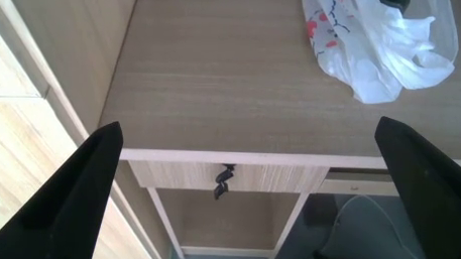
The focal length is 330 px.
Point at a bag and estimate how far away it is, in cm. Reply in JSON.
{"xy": [385, 51], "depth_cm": 38.6}
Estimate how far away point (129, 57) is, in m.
0.498
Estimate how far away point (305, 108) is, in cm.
45.0
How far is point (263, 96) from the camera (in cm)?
46.0
